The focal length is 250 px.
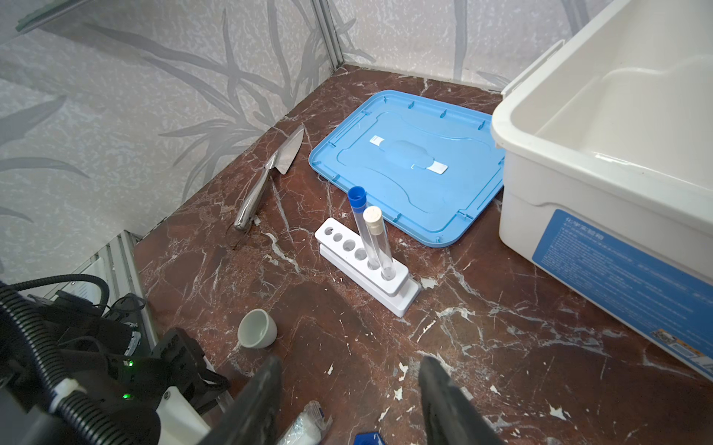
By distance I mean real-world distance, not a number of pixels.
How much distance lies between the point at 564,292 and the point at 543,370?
0.274 ft

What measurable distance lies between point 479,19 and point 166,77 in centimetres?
64.3

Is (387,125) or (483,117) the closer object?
(483,117)

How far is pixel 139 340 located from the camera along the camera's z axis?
1.342 feet

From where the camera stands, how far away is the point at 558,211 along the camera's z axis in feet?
0.683

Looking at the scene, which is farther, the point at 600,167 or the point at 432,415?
the point at 600,167

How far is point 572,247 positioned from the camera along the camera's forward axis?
22.2cm

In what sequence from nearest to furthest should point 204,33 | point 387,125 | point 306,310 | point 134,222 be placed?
point 306,310, point 387,125, point 204,33, point 134,222

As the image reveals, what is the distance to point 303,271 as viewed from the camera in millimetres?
393

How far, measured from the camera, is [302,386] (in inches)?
12.03

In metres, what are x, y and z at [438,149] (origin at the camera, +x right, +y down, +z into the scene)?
(0.158, -0.120, 0.433)

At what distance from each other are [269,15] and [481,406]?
821 mm

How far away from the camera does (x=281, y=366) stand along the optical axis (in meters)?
0.326

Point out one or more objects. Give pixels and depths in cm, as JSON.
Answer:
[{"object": "white tub", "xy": [579, 161], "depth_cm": 16.1}, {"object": "six-hole rack", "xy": [401, 298], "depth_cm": 31.0}, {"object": "blue label", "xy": [621, 270], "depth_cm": 19.7}]

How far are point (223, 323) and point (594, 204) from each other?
450 mm

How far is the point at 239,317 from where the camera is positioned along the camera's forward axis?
15.16 inches

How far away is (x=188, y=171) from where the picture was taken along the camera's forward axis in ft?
2.156

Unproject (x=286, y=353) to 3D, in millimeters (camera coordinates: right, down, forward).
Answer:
(-81, 161, 333)
